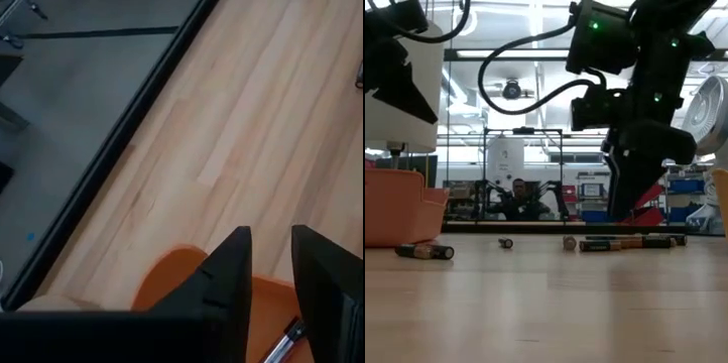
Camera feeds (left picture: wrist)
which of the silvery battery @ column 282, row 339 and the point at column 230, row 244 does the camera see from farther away The farther one is the silvery battery @ column 282, row 339.
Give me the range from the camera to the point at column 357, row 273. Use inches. Around 2.6in.
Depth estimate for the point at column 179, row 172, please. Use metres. That's 0.368m.
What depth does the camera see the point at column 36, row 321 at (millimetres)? Around 38mm.
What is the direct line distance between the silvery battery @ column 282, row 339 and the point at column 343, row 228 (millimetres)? It comes to 97mm.
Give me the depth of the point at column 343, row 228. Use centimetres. Maybe 24.2cm.
